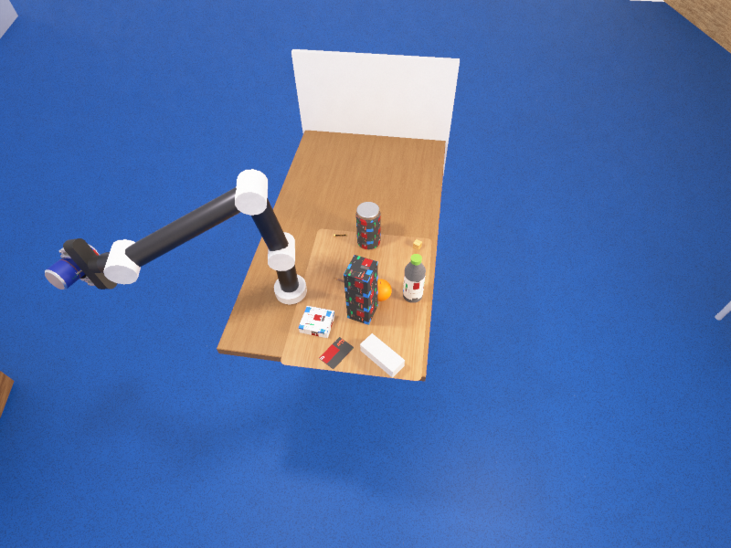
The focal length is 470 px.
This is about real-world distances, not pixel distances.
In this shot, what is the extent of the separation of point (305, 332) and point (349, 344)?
129 mm

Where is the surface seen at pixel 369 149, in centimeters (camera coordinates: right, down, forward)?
(1.6, -49.1, 183.4)

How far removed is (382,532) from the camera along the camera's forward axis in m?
1.74

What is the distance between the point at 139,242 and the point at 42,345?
1.65m

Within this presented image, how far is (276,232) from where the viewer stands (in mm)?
1170

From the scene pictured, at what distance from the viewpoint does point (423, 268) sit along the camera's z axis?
1.28 metres

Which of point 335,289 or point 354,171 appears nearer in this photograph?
point 335,289

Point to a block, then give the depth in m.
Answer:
[382,355], 1.224 m

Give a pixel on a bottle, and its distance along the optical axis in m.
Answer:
(414, 279), 1.283 m

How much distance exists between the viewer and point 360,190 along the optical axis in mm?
1683

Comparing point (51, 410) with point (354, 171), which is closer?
point (354, 171)

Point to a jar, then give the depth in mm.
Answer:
(368, 226), 1412 mm

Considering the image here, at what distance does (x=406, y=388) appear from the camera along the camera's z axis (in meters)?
2.10

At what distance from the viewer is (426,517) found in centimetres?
177.0

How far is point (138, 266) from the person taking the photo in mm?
1097

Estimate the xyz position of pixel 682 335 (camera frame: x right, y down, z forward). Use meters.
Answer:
(1.524, 0.297, 2.240)

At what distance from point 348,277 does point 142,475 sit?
137.5 centimetres

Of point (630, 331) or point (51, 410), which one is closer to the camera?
point (51, 410)

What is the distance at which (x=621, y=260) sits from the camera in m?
2.54

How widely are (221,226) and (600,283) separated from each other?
2138mm

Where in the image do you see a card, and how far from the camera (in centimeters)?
[336, 353], 126.9 centimeters
